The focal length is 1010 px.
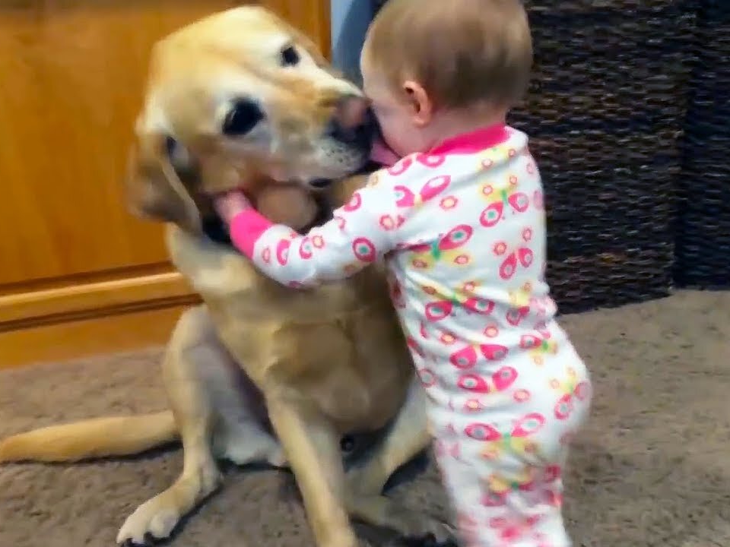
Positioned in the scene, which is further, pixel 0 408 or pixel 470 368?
pixel 0 408

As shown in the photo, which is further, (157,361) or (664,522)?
(157,361)

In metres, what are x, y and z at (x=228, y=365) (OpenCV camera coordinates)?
(-0.18, 0.12, 1.34)

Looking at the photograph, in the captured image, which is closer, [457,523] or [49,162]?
[457,523]

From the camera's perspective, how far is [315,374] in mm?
1170

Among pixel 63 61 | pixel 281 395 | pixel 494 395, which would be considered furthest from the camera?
pixel 63 61

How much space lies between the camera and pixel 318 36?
1.69m

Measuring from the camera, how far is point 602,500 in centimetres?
130

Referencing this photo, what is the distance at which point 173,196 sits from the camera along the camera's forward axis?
1.12m

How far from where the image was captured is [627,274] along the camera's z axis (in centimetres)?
184

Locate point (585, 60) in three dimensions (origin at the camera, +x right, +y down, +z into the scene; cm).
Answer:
(36, -35, 166)

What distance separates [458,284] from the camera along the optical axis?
973mm

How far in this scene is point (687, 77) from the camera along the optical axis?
5.74 ft

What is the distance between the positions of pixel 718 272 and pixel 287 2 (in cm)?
95

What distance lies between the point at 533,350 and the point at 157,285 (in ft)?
3.06

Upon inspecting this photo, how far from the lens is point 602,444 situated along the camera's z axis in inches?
55.9

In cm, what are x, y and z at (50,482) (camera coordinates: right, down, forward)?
(-43, 29, 138)

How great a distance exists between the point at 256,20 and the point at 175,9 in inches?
20.9

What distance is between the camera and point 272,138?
1.08m

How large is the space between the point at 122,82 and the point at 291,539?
2.58 feet

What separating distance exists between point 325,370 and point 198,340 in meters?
0.25

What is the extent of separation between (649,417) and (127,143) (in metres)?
0.93

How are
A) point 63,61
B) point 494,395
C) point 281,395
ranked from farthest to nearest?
point 63,61 → point 281,395 → point 494,395
